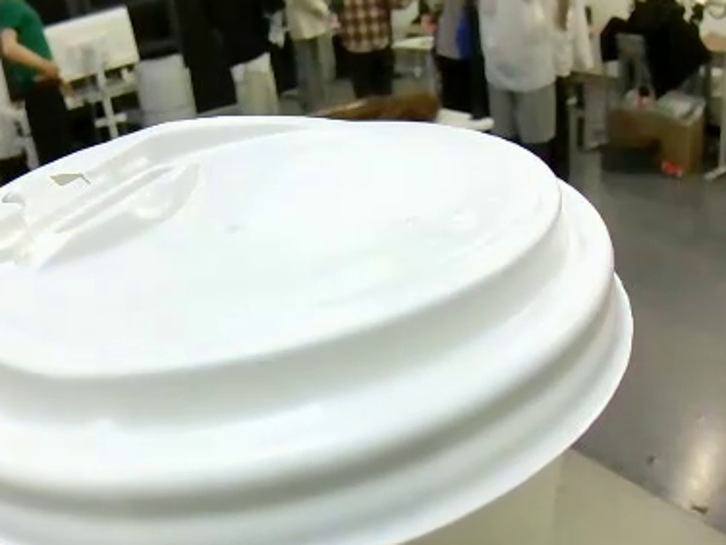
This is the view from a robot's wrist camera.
Point (653, 188) or point (686, 246): which one is nearer the camera? Point (686, 246)
Find the distance between point (66, 120) and the camera. Measure in m. 4.07 meters
distance point (653, 188) and point (66, 120)
Measure in m. 3.58 meters
